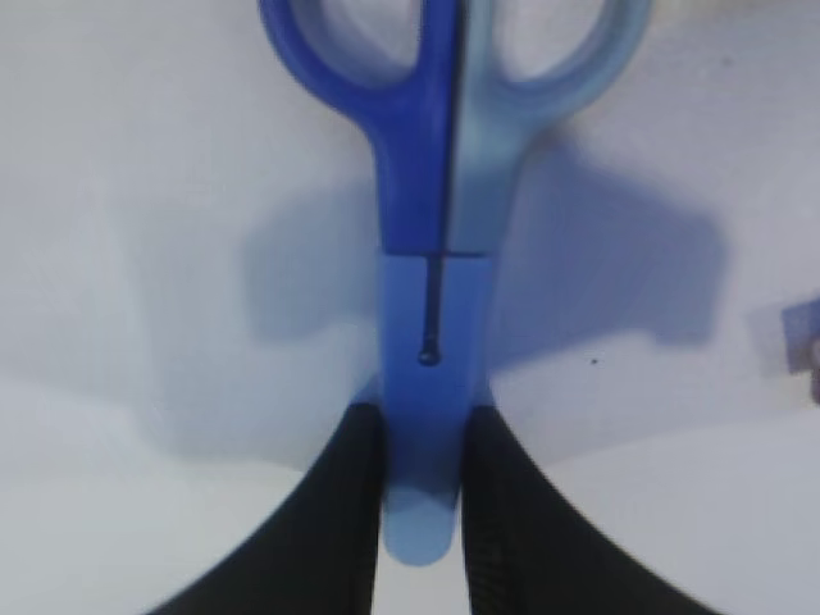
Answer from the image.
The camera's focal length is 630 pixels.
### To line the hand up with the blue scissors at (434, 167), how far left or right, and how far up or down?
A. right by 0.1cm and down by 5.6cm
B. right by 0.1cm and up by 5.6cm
B

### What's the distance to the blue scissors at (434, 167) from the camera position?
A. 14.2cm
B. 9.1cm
B

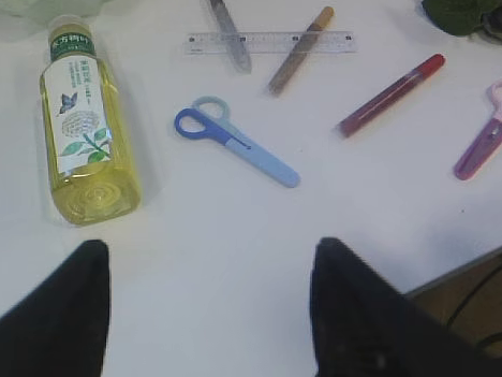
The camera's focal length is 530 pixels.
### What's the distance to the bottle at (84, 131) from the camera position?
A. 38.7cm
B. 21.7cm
A

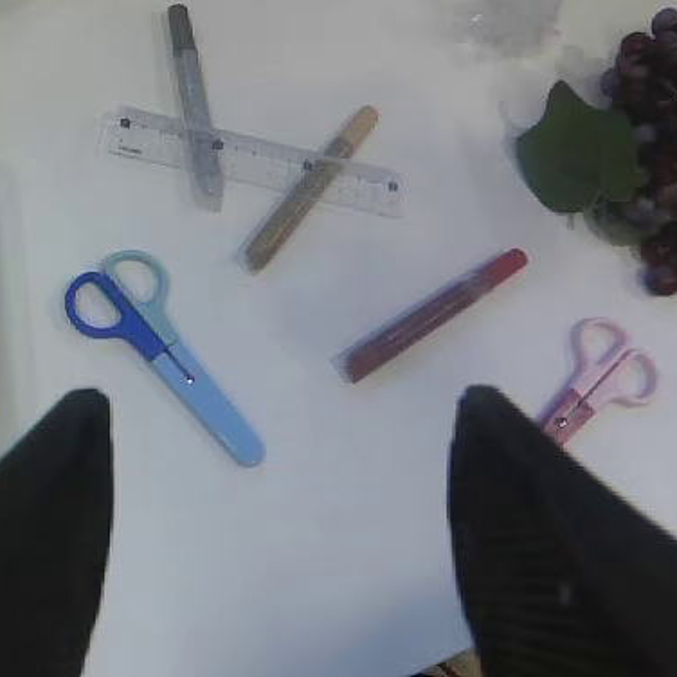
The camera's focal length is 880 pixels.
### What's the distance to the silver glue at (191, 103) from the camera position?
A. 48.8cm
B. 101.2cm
A

